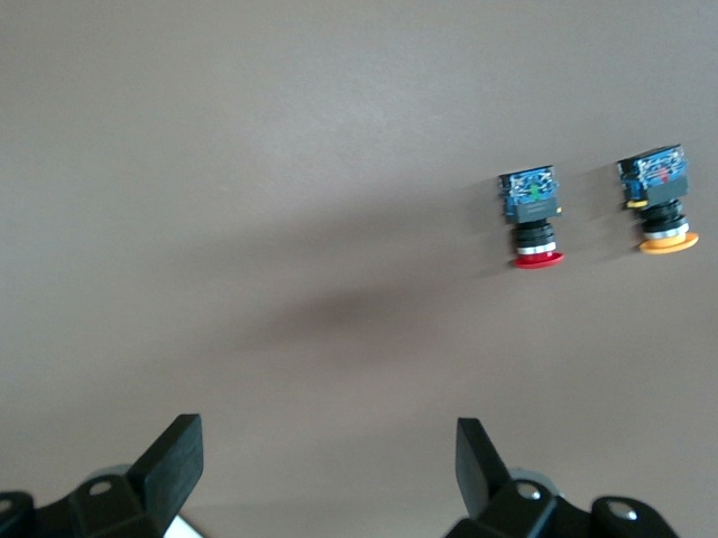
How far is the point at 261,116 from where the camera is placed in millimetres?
341

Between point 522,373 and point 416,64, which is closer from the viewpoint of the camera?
point 416,64

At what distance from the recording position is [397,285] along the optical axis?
37.4 cm

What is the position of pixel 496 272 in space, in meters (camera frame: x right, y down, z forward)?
(0.115, 0.002, 0.372)

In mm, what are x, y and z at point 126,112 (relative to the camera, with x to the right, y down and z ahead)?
(-186, -125, 339)

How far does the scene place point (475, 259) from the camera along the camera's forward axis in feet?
1.211

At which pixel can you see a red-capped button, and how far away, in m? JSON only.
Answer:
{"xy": [533, 218], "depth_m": 0.333}

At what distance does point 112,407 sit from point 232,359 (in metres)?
0.125

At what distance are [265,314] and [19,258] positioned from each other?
0.213m

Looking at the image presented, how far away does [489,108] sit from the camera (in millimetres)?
340

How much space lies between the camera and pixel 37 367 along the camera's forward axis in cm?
38.9

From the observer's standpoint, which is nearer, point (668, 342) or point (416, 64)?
point (416, 64)

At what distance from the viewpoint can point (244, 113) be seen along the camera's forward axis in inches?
13.38

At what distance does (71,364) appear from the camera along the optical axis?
0.389 metres

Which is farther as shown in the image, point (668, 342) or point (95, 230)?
point (668, 342)

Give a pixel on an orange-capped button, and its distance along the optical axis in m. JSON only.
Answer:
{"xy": [660, 202], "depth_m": 0.331}

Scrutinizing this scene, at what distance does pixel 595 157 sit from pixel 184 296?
36.2cm

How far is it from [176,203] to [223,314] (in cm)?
10.2

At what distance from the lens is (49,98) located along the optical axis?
0.336 m
